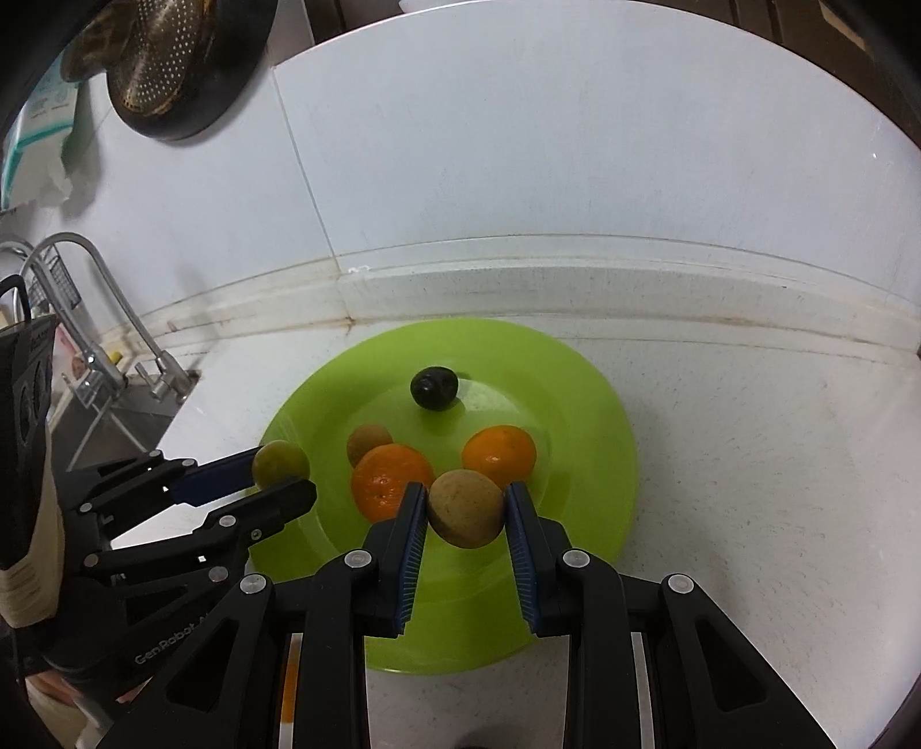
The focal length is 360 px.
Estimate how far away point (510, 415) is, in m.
0.20
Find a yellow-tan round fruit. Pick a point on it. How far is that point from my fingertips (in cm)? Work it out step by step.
Where the fingertips would meet: pixel (468, 494), depth ≈ 12.9 cm
Yellow-tan round fruit: pixel (465, 503), depth ≈ 10.5 cm
Forward = object depth - fingertip depth = 10.5 - 12.9 = -2.4 cm
Right of the fingertips ≈ -0.1 cm
Down from the fingertips ≈ -0.4 cm
Distance = √(forward² + right² + down²) = √((-2.4)² + (-0.1)² + (-0.4)²) = 2.4 cm
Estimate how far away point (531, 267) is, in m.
0.24
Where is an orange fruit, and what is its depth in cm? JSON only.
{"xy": [385, 469], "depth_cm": 15.1}
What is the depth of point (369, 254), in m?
0.27
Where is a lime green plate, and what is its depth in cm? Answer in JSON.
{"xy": [522, 378], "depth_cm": 21.0}
